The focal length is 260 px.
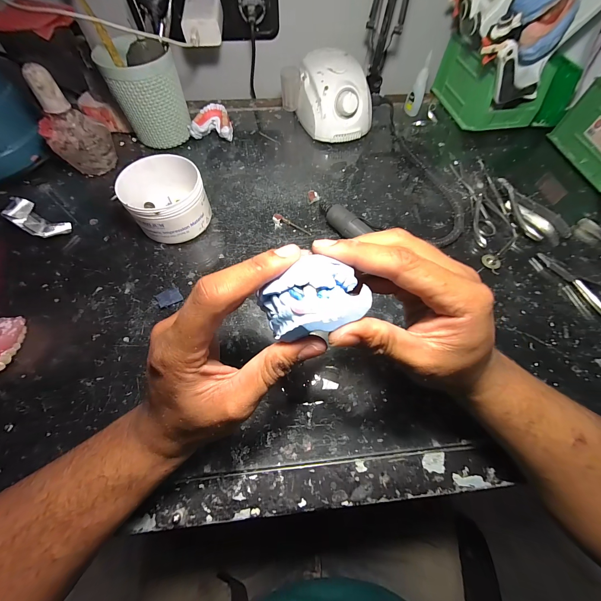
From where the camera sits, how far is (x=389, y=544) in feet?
1.317

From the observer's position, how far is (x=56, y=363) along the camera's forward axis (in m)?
0.264

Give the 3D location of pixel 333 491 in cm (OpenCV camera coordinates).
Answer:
(2.8, 16.1, 22.3)

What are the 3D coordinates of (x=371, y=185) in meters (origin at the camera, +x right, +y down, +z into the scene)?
(0.107, -0.174, 0.395)

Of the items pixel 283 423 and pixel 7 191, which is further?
pixel 7 191

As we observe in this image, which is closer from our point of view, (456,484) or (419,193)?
(456,484)

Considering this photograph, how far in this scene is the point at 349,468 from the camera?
23.2 centimetres

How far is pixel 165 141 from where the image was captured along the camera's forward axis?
0.408 meters

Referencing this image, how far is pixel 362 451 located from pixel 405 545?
0.955 feet

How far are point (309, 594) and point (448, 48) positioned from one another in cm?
82.9

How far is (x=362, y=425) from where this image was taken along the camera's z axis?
24.7cm

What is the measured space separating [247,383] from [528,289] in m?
0.352

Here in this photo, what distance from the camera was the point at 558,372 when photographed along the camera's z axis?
271mm

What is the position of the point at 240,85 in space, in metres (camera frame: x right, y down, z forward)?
(-0.111, -0.402, 0.489)

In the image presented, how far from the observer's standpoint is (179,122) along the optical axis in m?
0.400

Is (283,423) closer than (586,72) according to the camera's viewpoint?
Yes

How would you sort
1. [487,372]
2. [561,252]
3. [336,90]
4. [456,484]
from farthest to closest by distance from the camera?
[336,90]
[561,252]
[456,484]
[487,372]

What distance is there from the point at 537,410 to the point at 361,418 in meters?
0.130

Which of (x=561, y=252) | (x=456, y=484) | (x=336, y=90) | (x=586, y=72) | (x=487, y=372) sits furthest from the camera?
(x=586, y=72)

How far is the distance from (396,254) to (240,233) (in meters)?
0.253

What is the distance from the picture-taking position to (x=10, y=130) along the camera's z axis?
36.2 cm

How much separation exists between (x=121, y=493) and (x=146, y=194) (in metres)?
0.323

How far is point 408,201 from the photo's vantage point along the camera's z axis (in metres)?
0.382
